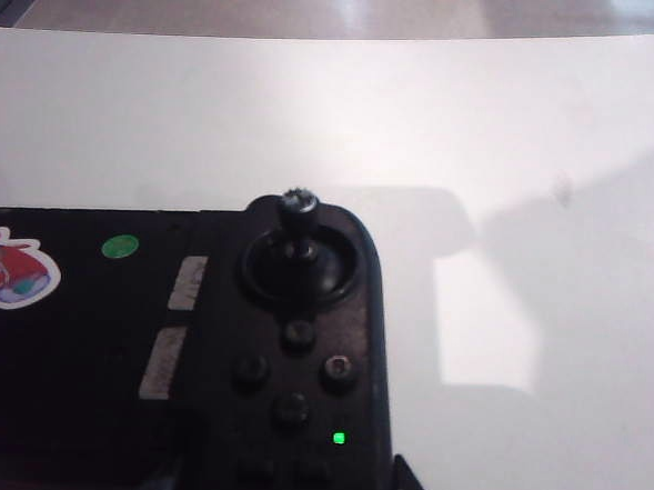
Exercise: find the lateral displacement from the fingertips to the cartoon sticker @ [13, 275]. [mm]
left 80mm
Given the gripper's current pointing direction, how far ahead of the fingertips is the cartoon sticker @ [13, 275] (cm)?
5.4cm
